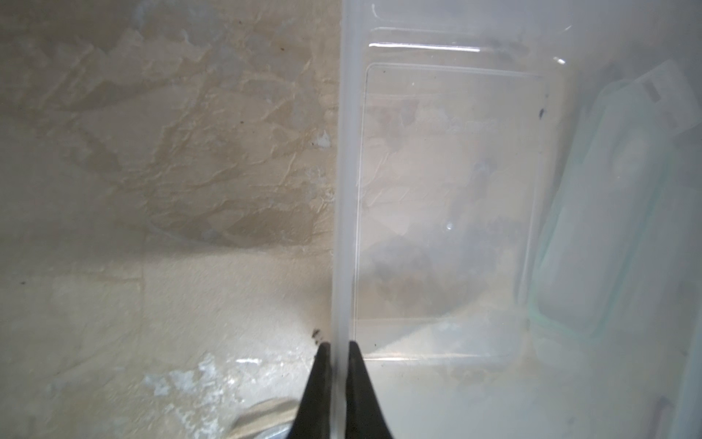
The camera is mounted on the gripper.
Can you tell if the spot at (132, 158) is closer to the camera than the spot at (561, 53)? Yep.
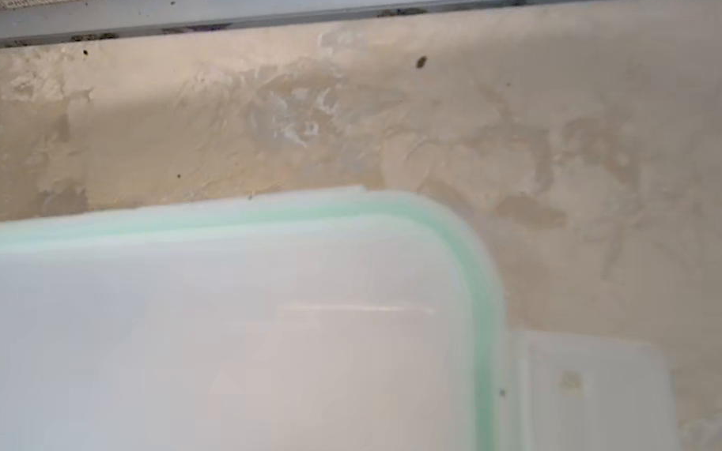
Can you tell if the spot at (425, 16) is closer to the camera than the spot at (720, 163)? Nope.
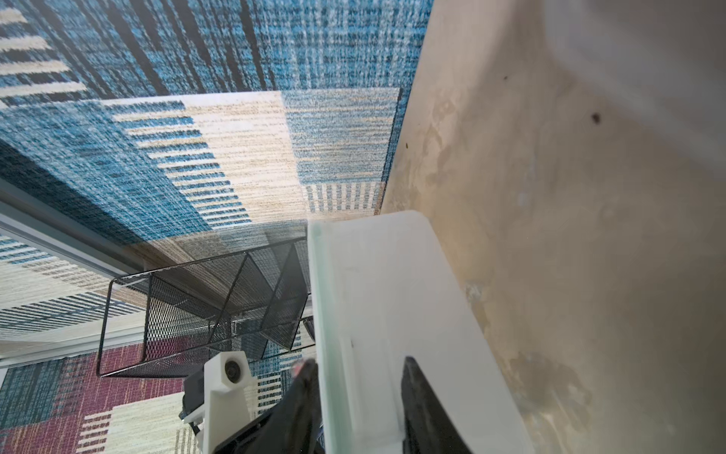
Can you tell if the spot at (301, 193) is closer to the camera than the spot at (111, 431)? Yep.
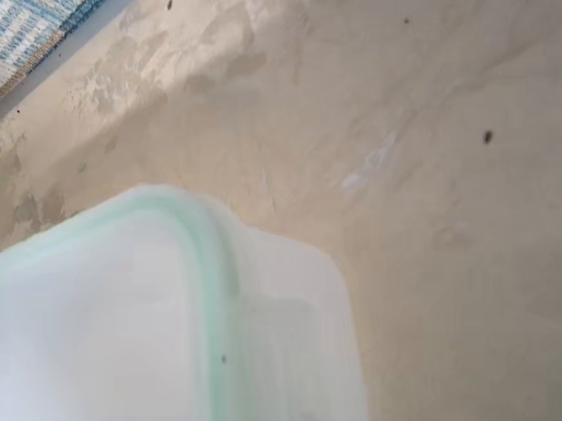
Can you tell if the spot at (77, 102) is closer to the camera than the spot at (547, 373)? Nope.
